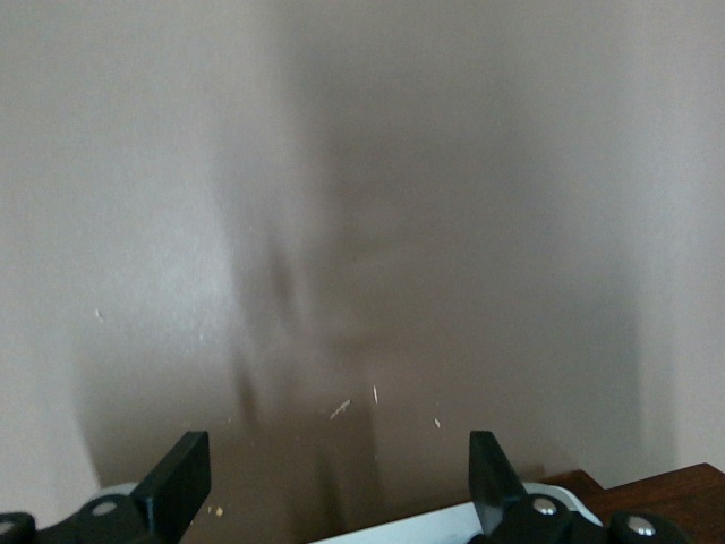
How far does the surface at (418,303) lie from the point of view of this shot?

27.4 cm.

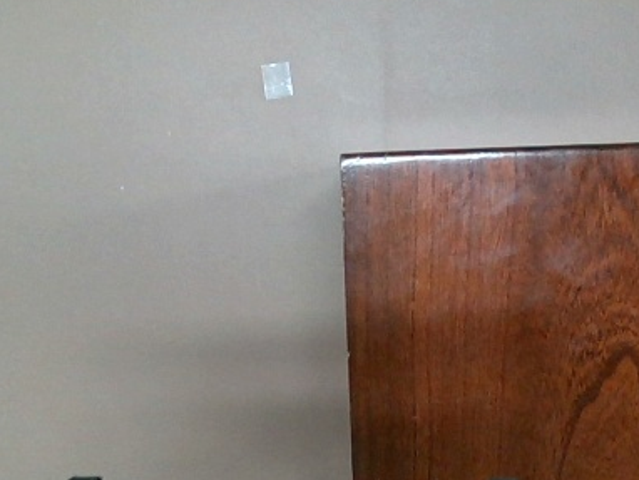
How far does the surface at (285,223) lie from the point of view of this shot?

57.1 cm.

